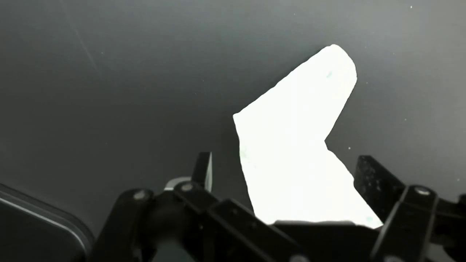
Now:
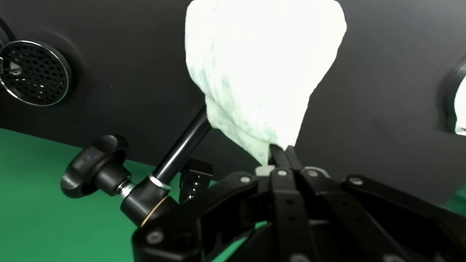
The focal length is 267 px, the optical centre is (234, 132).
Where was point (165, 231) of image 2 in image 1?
on the gripper
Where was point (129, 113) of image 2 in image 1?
out of view
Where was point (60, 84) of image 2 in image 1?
out of view
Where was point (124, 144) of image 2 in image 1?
out of view
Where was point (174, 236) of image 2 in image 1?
on the gripper
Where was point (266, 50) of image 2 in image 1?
out of view
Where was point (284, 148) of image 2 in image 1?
moved
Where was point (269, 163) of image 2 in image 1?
on the gripper
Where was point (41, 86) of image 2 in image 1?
out of view
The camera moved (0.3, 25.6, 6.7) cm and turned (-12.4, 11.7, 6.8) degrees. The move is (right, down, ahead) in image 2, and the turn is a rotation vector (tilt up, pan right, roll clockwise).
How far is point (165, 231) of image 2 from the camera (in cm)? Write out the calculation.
Match in image 1: it moves with the camera, so can't triangulate
Estimated depth ≈ 8.7 cm
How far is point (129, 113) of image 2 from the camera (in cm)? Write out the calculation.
Match in image 1: out of view, so can't triangulate
Estimated depth ≈ 43.5 cm
